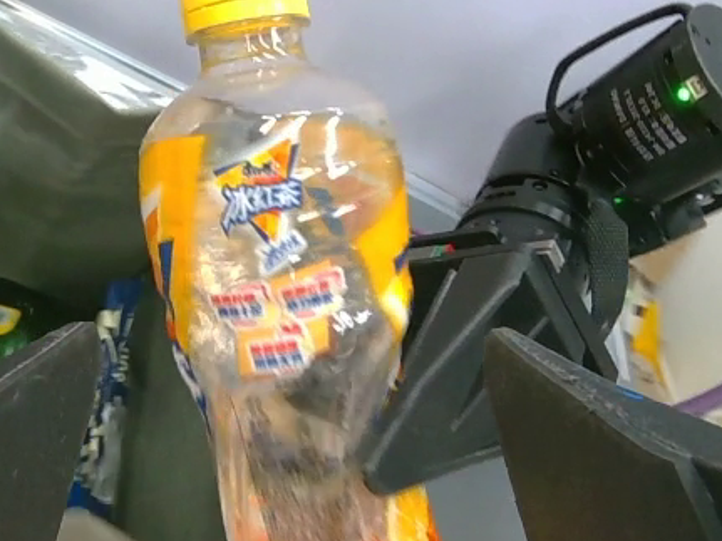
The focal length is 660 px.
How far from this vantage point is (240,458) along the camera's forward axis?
158 millimetres

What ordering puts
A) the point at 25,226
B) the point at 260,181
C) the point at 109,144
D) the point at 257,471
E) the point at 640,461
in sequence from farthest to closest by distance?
the point at 25,226, the point at 109,144, the point at 257,471, the point at 260,181, the point at 640,461

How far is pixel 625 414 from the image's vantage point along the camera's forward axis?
9.6 cm

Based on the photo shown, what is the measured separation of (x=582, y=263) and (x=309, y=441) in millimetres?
149

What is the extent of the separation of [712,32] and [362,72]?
20.64 inches

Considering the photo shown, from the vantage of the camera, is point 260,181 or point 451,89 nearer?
point 260,181

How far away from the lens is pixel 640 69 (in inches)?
9.69

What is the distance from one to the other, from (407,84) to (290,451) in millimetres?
644

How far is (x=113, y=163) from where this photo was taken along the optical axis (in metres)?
0.302

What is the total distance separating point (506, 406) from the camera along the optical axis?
5.44 inches

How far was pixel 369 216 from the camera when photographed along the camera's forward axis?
14.6 centimetres

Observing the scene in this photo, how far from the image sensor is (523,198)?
0.269m

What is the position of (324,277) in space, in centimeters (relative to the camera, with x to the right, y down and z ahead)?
(-0.8, 0.1, 14.4)

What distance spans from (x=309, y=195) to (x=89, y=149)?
19.1 centimetres

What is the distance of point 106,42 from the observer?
689 mm

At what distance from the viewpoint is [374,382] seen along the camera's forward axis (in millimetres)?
162

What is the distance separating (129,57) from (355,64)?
24.8cm

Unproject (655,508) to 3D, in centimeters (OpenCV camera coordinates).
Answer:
(3.6, 2.9, 8.3)

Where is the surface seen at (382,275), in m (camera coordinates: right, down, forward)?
(0.005, 0.001, 0.151)

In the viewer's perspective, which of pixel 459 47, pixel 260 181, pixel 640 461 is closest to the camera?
pixel 640 461

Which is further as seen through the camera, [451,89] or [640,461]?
[451,89]

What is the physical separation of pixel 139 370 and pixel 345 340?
324mm
